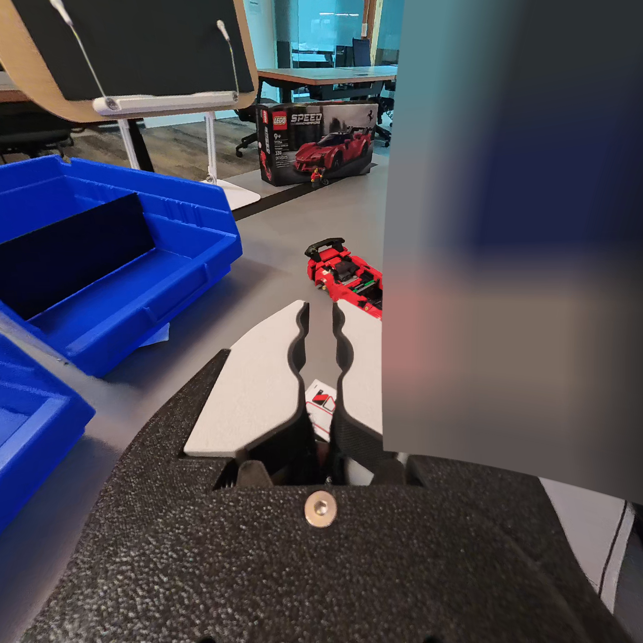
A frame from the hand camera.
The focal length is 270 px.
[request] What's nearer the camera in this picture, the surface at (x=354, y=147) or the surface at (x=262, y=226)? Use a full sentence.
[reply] For the surface at (x=354, y=147) versus the surface at (x=262, y=226), closer to the camera is the surface at (x=262, y=226).
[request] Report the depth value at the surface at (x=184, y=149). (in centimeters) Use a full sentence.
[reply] From the viewpoint of this photo, the surface at (x=184, y=149) is 316.1 cm away.
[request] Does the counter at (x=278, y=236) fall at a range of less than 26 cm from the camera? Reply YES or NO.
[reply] NO
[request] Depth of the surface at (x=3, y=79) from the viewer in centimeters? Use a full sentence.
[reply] The z-distance from the camera to the surface at (x=3, y=79) is 114.7 cm.
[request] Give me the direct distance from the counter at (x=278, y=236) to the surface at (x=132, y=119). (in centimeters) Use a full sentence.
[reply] The 3D distance between the counter at (x=278, y=236) and the surface at (x=132, y=119) comes to 179.0 cm.
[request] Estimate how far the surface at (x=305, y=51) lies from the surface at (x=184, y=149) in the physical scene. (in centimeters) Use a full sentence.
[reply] A straight line from the surface at (x=184, y=149) to the surface at (x=305, y=51) would be 332.6 cm long.
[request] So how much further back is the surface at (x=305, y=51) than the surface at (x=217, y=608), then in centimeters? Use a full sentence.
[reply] Compared with the surface at (x=217, y=608), the surface at (x=305, y=51) is farther from the lens by 462.5 cm.
